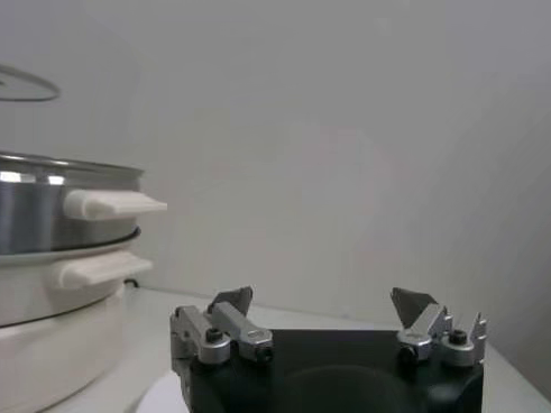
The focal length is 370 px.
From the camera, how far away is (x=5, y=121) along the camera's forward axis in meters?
0.727

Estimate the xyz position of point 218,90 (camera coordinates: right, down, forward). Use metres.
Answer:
(-0.099, -0.205, 0.658)

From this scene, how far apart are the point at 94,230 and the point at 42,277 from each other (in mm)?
55

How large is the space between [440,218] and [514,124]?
199 mm

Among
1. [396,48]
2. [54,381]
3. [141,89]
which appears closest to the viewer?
[54,381]

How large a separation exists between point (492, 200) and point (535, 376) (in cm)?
32.6

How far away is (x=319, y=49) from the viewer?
0.625 m

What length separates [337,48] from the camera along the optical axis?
0.620 metres

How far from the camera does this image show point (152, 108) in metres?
0.680

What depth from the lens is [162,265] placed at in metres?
0.697

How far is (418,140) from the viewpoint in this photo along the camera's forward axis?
1.998ft

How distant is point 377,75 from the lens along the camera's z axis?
61.2 centimetres

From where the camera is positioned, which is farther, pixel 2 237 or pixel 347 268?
pixel 347 268

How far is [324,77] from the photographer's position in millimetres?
627

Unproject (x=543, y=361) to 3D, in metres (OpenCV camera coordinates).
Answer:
(0.472, 0.274, 0.603)

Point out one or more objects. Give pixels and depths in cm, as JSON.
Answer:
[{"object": "steamer", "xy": [23, 212], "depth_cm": 29.1}]

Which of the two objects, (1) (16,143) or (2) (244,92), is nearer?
(2) (244,92)

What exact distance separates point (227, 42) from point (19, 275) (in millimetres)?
503
